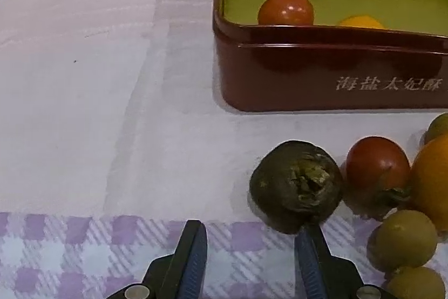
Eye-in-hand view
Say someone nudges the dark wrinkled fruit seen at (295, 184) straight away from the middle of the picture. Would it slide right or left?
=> Right
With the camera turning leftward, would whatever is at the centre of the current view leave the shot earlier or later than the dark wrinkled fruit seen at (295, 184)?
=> Later
